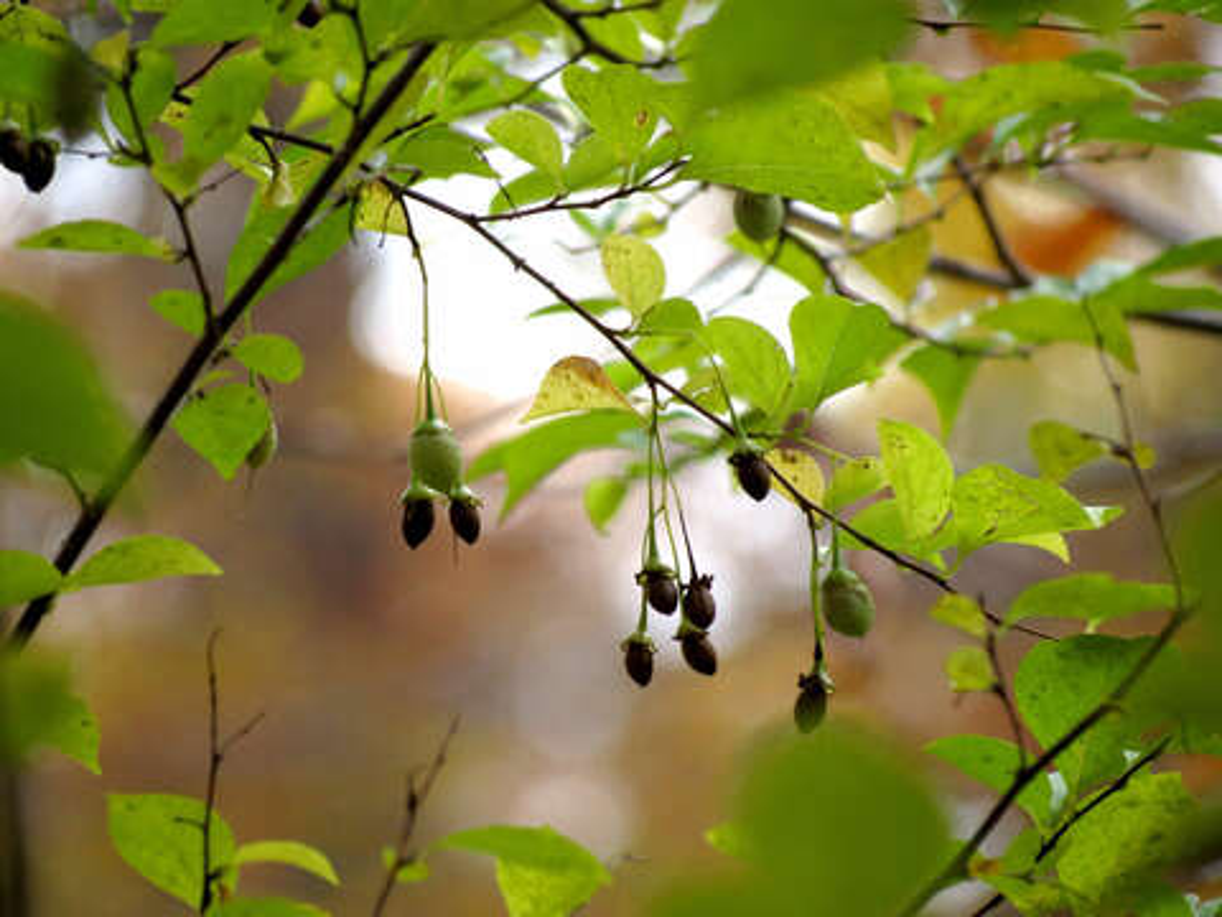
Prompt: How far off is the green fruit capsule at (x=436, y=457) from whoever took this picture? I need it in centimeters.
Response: 35.0 cm

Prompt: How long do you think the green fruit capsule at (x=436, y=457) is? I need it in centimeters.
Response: 1.5 cm

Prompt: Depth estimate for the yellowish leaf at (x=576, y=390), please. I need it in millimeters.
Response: 353 mm

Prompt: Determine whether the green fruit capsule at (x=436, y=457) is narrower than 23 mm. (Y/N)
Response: Y

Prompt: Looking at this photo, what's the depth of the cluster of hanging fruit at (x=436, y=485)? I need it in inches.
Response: 13.8 in

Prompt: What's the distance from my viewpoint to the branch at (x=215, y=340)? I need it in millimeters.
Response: 294 mm

